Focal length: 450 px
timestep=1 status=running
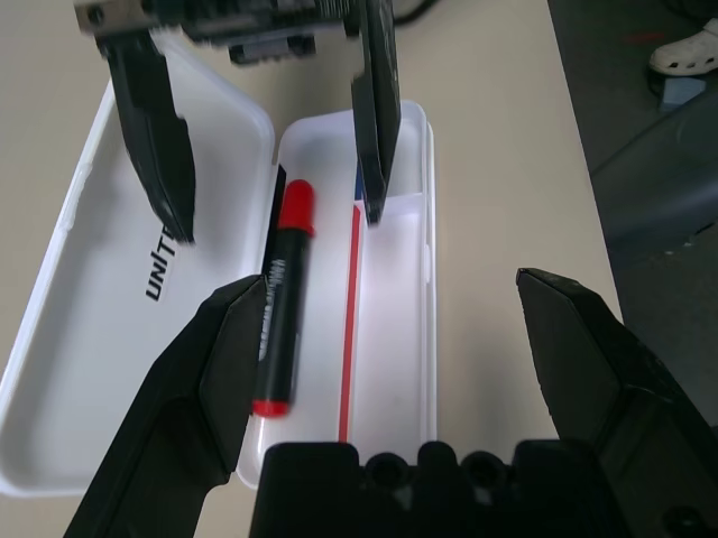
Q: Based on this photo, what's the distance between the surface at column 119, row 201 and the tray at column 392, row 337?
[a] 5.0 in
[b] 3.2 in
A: [a] 5.0 in
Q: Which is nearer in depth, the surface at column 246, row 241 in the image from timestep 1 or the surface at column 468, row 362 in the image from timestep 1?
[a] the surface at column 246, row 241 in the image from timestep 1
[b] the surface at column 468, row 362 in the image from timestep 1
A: [b] the surface at column 468, row 362 in the image from timestep 1
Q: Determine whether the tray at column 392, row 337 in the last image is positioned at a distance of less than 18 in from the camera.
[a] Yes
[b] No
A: [a] Yes
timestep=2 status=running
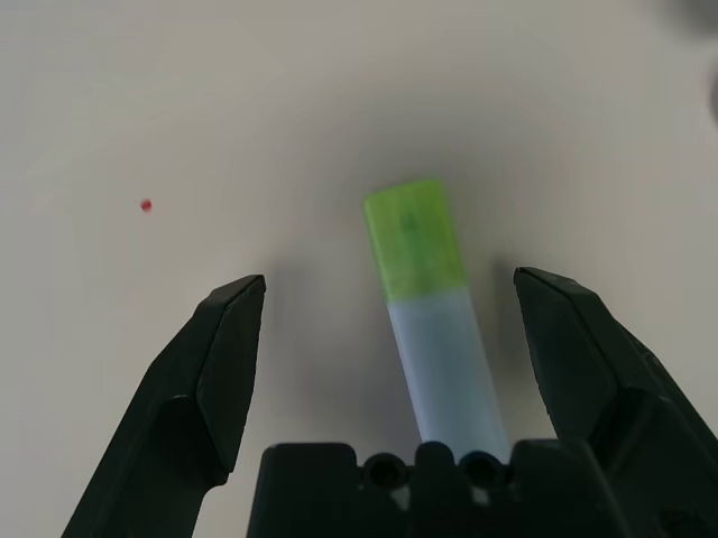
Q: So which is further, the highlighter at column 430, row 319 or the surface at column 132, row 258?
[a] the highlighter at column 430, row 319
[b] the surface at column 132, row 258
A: [b] the surface at column 132, row 258
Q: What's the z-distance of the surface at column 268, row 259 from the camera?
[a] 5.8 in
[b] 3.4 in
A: [a] 5.8 in
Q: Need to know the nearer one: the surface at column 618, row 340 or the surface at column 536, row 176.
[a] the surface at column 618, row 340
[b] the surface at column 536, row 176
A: [a] the surface at column 618, row 340
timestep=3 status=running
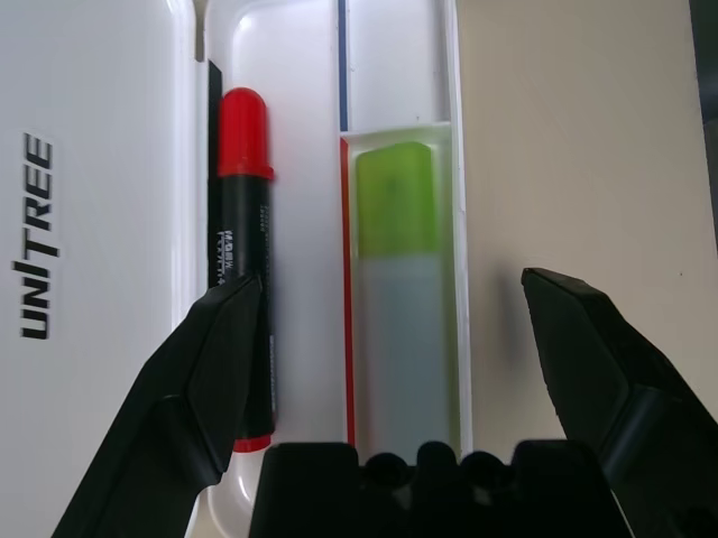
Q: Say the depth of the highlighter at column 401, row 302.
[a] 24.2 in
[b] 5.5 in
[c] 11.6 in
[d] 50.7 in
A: [b] 5.5 in
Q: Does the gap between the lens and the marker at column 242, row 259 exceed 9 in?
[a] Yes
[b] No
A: [b] No
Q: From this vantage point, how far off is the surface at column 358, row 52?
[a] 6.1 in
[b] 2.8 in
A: [a] 6.1 in
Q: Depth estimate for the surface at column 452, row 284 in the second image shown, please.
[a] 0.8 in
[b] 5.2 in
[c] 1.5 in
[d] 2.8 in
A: [b] 5.2 in
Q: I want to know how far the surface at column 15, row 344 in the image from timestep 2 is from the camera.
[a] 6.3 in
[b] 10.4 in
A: [a] 6.3 in
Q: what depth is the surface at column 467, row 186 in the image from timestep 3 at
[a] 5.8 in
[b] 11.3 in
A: [a] 5.8 in
